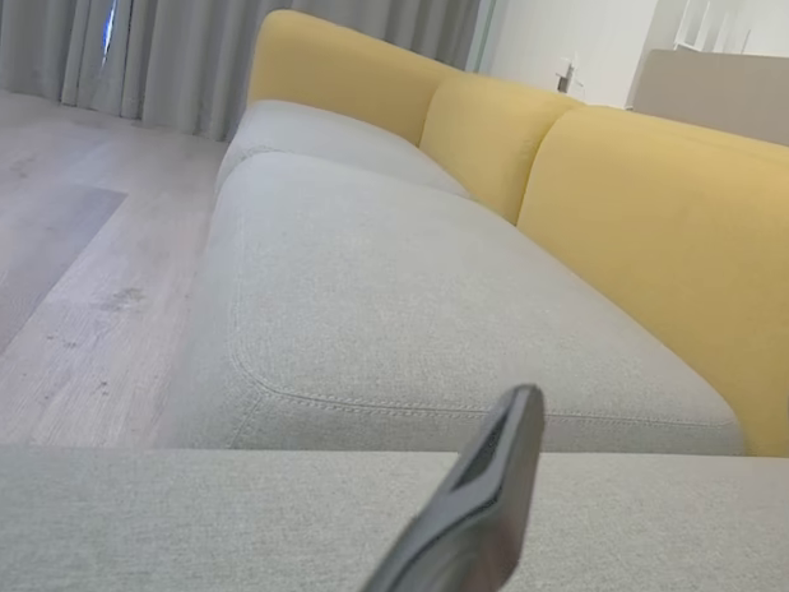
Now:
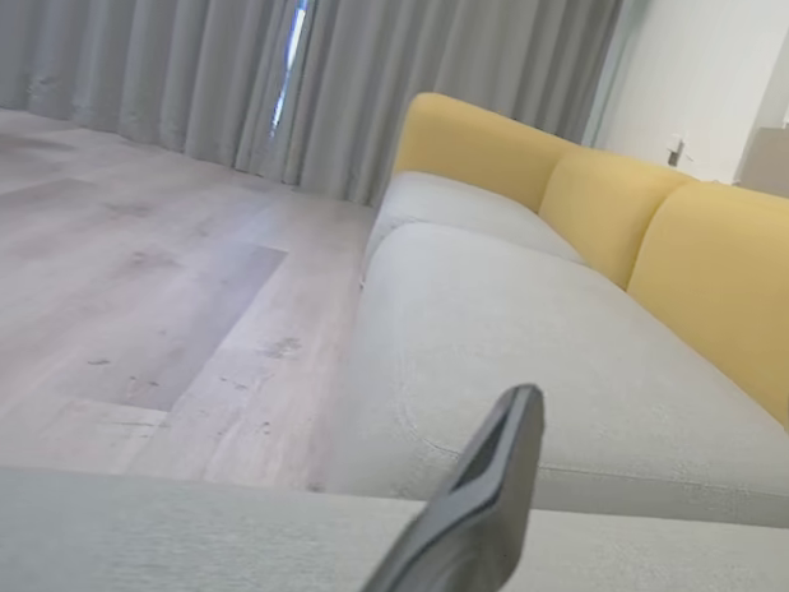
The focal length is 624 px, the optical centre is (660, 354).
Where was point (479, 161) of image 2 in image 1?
[349, 88]
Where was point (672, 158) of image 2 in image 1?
[561, 84]
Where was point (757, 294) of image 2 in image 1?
[648, 220]
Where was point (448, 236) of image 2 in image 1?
[306, 166]
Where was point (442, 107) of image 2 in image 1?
[301, 27]
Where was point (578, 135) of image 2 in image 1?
[460, 60]
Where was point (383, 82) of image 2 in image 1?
out of view
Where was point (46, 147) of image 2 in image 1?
out of view
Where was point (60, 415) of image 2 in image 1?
out of view
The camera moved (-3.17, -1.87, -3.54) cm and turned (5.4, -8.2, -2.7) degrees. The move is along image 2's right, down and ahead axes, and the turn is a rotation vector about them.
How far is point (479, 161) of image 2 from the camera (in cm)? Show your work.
Match in image 1: (349, 88)
Lens distortion: small
With the camera's turn undone = (349, 88) rotated by (-5.4, 8.2, 2.7) degrees = (472, 157)
Parallax in x = 472 - 479 = -7 px, too small to triangulate
Depth by eye ≈ 259.8 cm
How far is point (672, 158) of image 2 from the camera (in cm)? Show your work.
Match in image 1: (561, 84)
Lens distortion: small
With the camera's turn undone = (561, 84) rotated by (-5.4, 8.2, 2.7) degrees = (664, 152)
Parallax in x = 664 - 672 = -8 px, too small to triangulate
Depth by eye ≈ 237.1 cm
